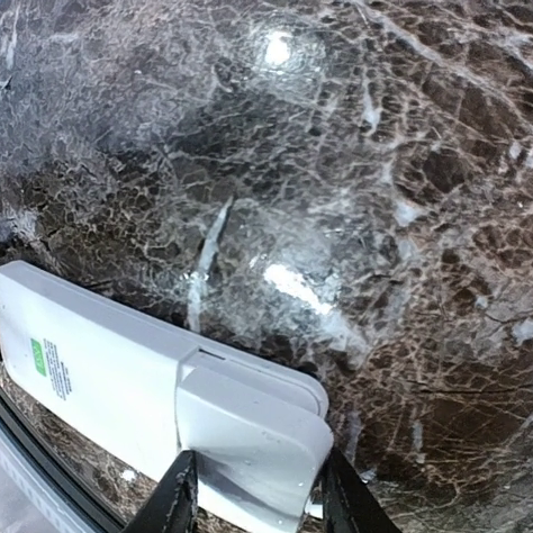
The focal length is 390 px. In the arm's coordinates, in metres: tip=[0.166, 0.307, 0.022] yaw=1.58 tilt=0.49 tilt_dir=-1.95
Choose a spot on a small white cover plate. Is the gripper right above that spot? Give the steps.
Small white cover plate: at (252, 444)
Spot straight below the gripper: (259, 466)
Error right in the picture ≈ 0.002 m
Error up in the picture ≈ 0.015 m
Picture right, in the arm's axes = (cos(yaw), sin(yaw)) = (cos(1.58), sin(1.58)) = (-0.009, 1.000)
Picture up, in the arm's axes = (-sin(yaw), cos(yaw)) = (-1.000, -0.009)
Move = error right × picture right + error up × picture up = 0.002 × (-0.009, 1.000) + 0.015 × (-1.000, -0.009) = (-0.015, 0.002) m
Target = tip + move = (0.166, 0.307) + (-0.015, 0.002) = (0.151, 0.309) m
Distance to move = √((-0.015)² + 0.002²) = 0.015 m
Lined up (within 0.02 m)? 0.015 < 0.02, so yes
